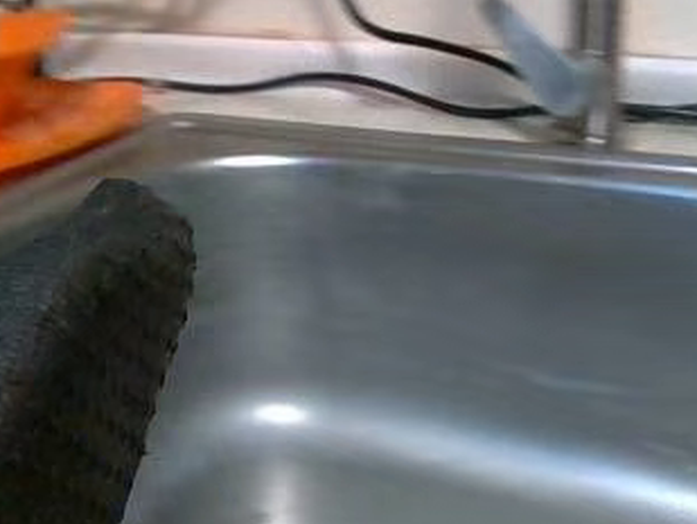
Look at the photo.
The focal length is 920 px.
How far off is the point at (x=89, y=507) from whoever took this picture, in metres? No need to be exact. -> 0.08
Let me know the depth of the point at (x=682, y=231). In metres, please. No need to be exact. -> 0.42
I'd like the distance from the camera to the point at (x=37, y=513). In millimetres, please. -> 70
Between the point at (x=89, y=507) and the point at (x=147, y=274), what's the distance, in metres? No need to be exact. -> 0.02
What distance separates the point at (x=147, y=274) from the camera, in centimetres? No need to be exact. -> 9
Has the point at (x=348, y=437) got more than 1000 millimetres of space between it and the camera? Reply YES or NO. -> NO
